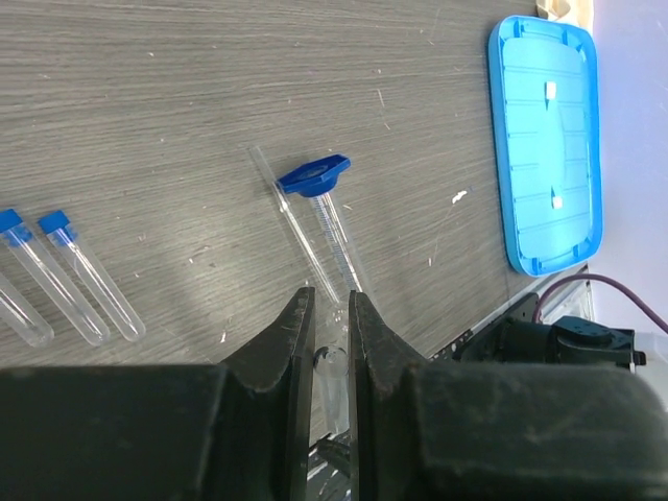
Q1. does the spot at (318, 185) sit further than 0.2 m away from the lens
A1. yes

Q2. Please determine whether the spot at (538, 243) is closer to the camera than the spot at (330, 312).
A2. no

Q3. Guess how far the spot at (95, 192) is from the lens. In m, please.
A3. 0.232 m

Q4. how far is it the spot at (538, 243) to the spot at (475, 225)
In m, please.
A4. 0.136 m

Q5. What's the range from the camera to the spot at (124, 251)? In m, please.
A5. 0.241 m

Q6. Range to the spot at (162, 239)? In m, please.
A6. 0.256 m

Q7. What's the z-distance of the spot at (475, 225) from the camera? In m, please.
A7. 0.482 m

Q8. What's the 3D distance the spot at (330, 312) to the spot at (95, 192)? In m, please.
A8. 0.192 m

